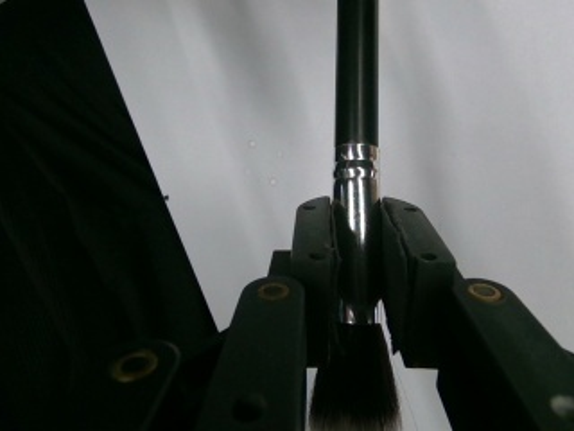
How far off is pixel (352,22) from whoever took this picture? Use centimetres. Leave out the unit. 9.0
Length of the straight line joining pixel (192,85) and pixel (569,184)? Use centimetres. Leave out the unit. 19.6
Report the depth value at pixel (408,194). Use centimetres. Leave out the unit. 19.1
Any idea how far pixel (515,252) is from pixel (420,374)? Use centimetres. Leave out the unit. 7.8
